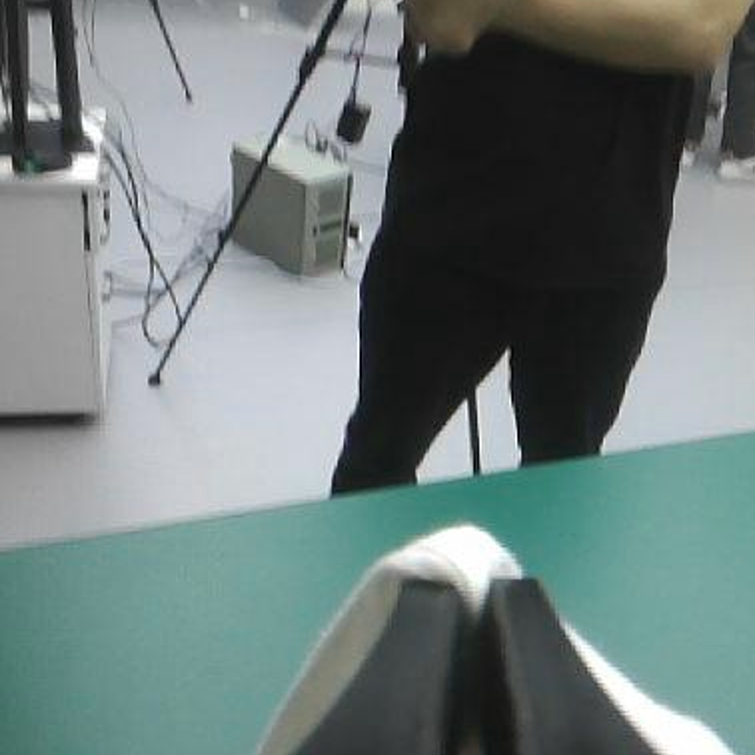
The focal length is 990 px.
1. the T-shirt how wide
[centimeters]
36cm.
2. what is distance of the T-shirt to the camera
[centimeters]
118cm.
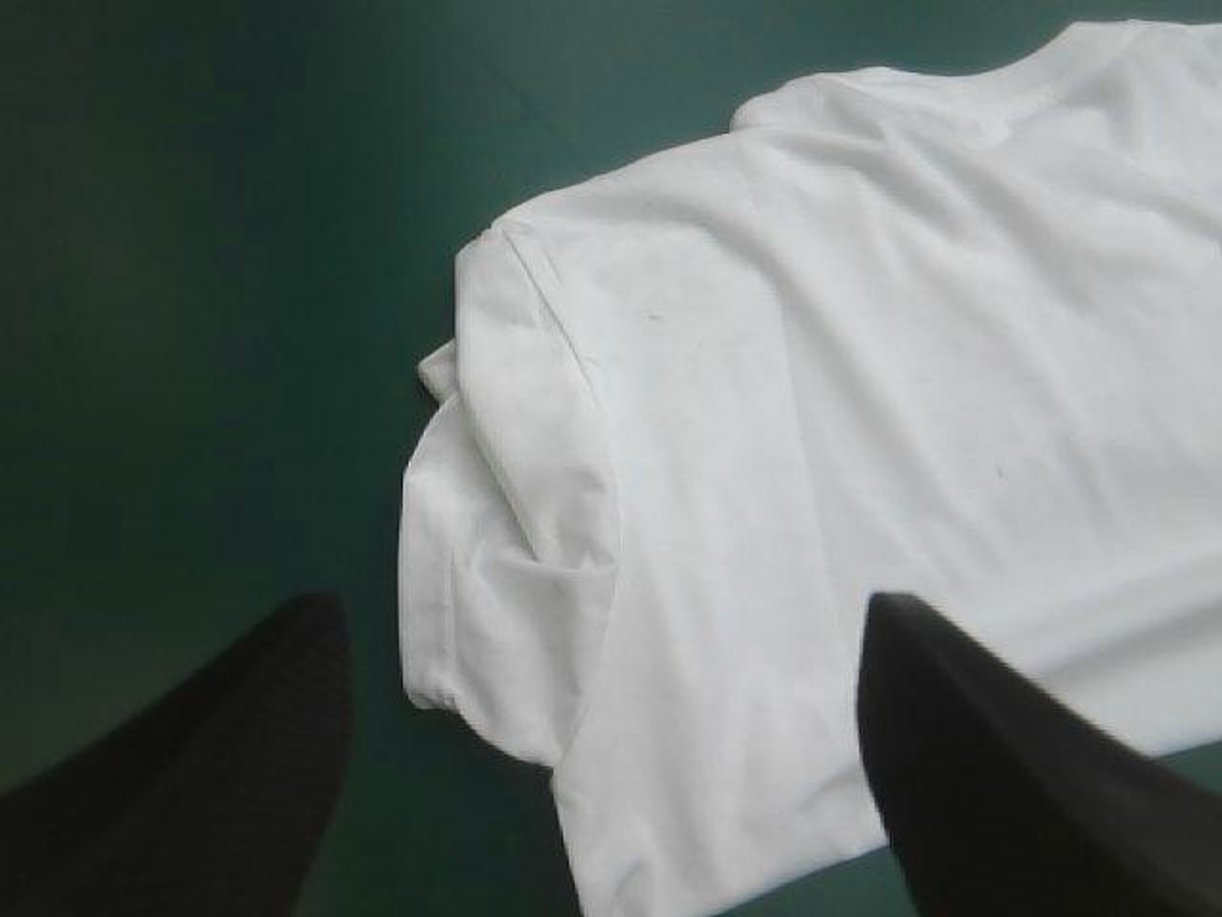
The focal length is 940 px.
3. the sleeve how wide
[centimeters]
8cm.
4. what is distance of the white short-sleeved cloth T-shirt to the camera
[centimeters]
40cm.
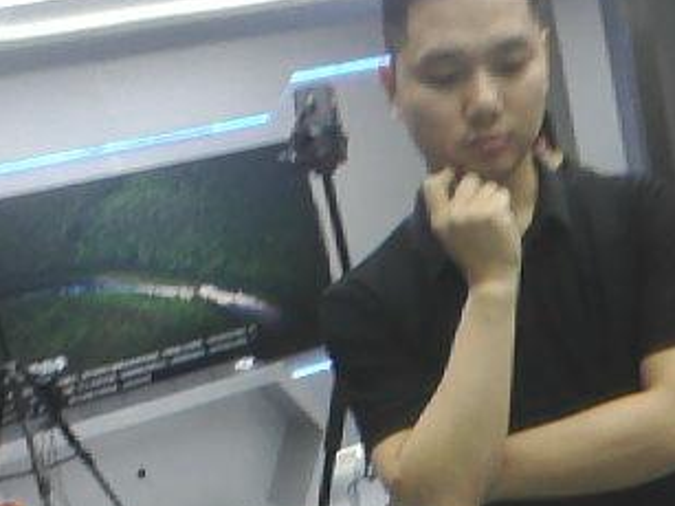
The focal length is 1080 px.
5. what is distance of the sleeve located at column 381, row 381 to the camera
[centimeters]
116cm.
